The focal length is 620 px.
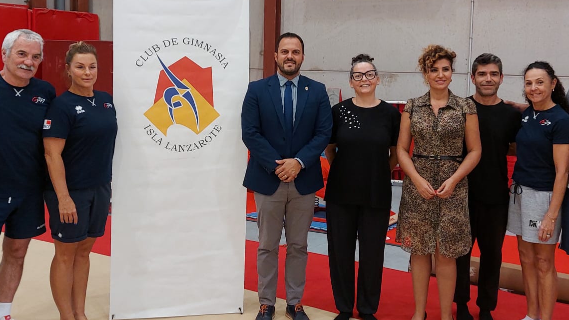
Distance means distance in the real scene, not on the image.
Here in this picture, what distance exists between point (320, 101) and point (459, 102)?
2.35ft

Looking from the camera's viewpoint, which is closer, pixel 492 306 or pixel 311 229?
pixel 492 306

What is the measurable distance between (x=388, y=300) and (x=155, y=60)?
196 centimetres

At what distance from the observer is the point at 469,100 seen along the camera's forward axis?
319 centimetres

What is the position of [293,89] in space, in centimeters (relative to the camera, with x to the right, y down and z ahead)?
(5, -38, 331)

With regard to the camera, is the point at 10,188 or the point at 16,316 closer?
the point at 10,188

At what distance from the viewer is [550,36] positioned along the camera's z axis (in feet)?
22.3

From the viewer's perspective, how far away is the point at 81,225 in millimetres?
3039

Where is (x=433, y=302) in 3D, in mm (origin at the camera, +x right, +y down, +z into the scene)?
(892, 851, 3737)

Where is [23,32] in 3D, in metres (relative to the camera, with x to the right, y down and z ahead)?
(-1.19, -0.58, 2.82)

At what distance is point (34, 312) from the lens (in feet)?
11.6

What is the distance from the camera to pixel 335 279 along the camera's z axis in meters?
3.43

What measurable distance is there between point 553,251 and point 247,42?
197 cm

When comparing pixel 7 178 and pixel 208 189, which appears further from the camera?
pixel 208 189

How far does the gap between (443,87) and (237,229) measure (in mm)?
1381

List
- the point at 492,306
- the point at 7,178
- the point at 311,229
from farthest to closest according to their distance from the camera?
the point at 311,229
the point at 492,306
the point at 7,178

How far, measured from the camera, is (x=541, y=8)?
6.79m

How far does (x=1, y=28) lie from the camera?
659cm

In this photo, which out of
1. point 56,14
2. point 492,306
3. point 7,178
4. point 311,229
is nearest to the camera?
point 7,178

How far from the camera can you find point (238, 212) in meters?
3.54

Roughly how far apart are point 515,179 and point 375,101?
0.83 meters

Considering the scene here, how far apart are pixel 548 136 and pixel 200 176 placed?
1.82 metres

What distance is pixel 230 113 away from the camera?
3.45 metres
